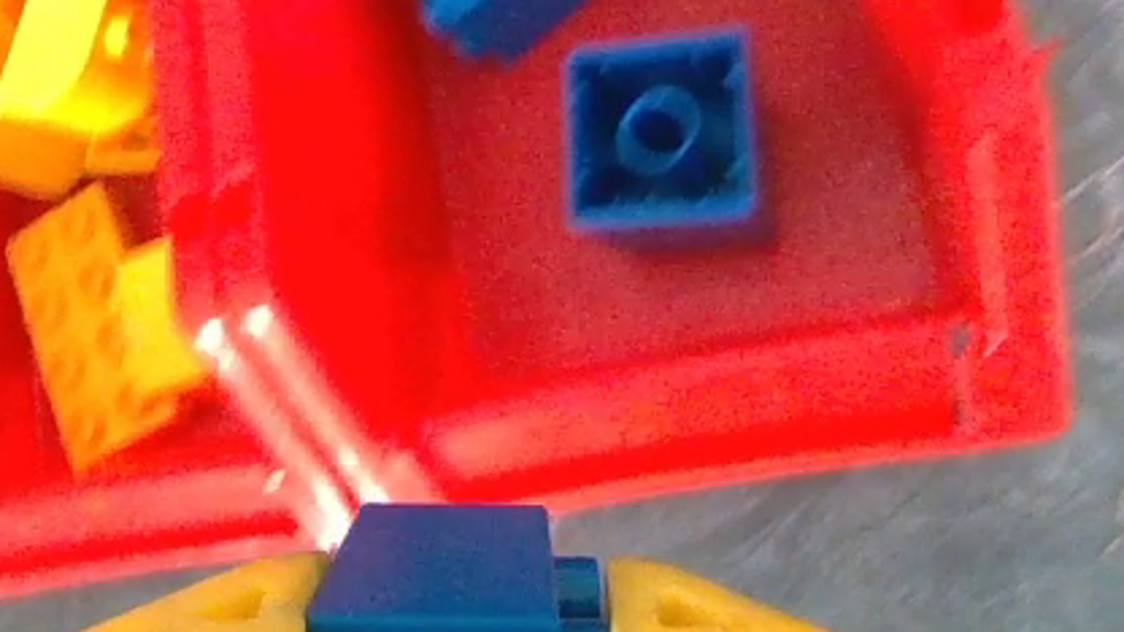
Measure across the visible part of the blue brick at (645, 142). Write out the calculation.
Physical size ≈ 3.2 cm
Opposite edges: (569, 150), (754, 133)
Size in pixels = √((754 - 569)² + (150 - 133)²) = 186 px
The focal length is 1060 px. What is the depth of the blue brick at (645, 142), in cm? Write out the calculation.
Distance from the camera = focal length · physical size / size in pixels = 1060 · 3.2 / 186 = 18.2 cm
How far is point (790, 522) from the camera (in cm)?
20.6
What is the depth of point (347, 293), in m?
0.189
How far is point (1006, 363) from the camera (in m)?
0.157
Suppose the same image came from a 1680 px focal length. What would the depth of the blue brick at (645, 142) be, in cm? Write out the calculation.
Distance from the camera = focal length · physical size / size in pixels = 1680 · 3.2 / 186 = 28.9 cm
